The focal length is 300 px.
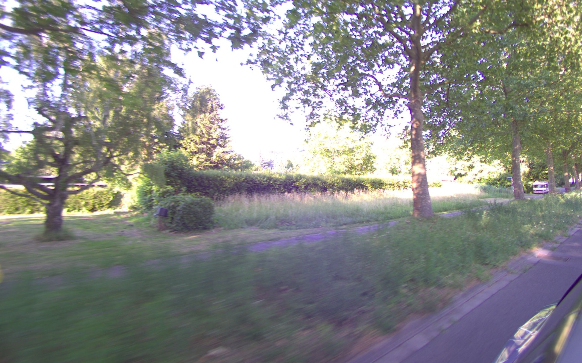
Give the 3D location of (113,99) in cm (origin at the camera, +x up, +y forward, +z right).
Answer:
(218, 867, -499)

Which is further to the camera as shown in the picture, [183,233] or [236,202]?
[236,202]

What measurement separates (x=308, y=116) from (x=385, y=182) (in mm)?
20510

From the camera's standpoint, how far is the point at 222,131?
1575 inches

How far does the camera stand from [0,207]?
17.9 m

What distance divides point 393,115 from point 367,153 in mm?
17529

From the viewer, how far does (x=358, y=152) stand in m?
33.4

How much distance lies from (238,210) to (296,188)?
933 cm

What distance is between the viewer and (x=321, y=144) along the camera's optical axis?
3338cm

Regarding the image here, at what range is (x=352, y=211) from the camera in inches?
790

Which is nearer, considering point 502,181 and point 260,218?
point 260,218

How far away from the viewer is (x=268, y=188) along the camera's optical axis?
23.9 meters

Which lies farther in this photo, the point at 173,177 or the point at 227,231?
the point at 173,177

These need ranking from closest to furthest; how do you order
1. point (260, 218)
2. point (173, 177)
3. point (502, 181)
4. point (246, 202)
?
point (260, 218)
point (246, 202)
point (173, 177)
point (502, 181)

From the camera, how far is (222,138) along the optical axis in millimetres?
39898

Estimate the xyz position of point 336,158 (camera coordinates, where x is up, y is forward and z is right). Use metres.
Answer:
(2.16, 34.16, 5.53)

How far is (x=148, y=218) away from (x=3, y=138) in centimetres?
750

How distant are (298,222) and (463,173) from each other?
217 feet

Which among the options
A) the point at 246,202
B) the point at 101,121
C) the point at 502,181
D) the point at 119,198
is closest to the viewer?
the point at 101,121

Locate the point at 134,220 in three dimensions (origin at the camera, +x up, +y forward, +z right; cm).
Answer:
(-243, 1802, -916)

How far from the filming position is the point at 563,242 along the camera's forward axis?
291 inches

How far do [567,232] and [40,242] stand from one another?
57.6 ft

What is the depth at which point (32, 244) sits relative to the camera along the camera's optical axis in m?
10.9
